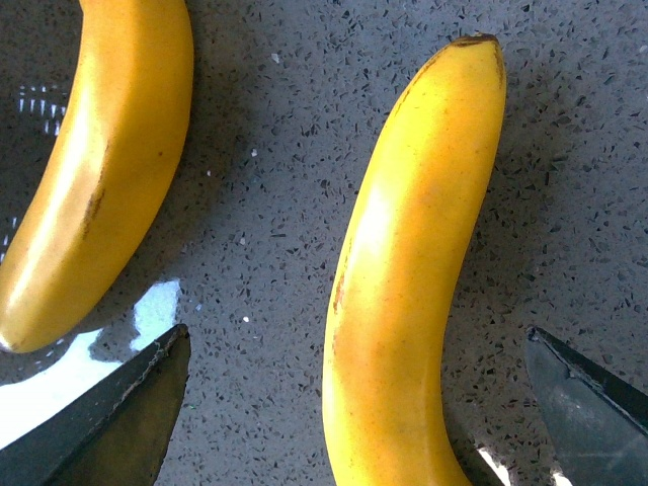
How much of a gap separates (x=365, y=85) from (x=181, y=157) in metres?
0.08

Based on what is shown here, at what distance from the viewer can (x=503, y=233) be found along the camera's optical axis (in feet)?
0.46

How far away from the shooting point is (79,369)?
19.1 cm

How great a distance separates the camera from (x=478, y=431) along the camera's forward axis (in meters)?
0.15

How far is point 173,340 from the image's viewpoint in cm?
8.9

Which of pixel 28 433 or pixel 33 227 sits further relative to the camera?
pixel 33 227

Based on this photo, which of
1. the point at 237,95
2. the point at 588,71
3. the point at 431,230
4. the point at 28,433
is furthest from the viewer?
the point at 237,95

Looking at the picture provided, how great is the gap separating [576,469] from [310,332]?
9.8 centimetres

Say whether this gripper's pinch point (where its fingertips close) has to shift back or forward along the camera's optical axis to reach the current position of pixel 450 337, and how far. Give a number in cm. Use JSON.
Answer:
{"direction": "forward", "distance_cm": 4.7}

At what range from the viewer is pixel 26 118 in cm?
19.2

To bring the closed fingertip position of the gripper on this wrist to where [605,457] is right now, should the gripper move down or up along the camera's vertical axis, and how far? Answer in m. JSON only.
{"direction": "down", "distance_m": 0.017}

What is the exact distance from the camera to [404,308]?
114 mm

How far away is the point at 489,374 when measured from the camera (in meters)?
0.14

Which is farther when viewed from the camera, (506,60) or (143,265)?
(143,265)

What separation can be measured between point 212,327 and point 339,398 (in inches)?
2.94

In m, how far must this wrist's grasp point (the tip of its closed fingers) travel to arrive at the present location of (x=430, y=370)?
0.03

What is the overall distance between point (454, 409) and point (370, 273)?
2.78 inches

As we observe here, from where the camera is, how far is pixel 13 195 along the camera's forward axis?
0.645 ft

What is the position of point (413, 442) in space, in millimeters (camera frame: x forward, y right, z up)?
(118, 26, -57)

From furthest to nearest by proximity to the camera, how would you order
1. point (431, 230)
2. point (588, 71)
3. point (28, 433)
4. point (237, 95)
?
point (237, 95)
point (588, 71)
point (431, 230)
point (28, 433)

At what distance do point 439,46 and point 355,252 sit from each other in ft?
0.28

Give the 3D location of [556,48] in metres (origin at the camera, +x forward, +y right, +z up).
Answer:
(0.134, 0.078, 0.067)

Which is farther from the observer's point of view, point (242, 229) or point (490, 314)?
point (242, 229)

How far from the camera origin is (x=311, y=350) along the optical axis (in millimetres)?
162

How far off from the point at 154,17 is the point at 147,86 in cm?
2.4

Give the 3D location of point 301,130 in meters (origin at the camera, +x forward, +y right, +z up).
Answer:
(0.158, -0.009, 0.046)

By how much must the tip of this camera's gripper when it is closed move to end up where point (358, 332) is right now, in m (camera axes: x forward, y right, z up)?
(0.017, 0.002, -0.002)
